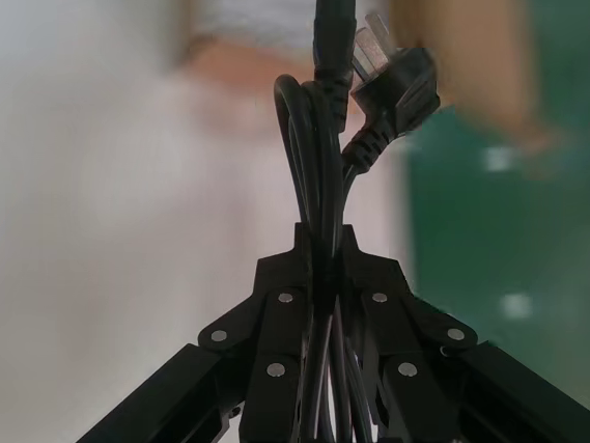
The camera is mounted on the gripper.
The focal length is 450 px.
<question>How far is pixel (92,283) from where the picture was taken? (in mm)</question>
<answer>226 millimetres</answer>
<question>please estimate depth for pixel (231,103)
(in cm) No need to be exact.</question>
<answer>29 centimetres</answer>
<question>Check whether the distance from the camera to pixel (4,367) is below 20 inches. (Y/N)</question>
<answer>Y</answer>
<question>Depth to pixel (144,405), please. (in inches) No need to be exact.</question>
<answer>3 inches</answer>
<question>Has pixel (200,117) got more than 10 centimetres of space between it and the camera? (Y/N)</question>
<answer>Y</answer>
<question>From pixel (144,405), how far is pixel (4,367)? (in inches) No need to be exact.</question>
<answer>6 inches</answer>
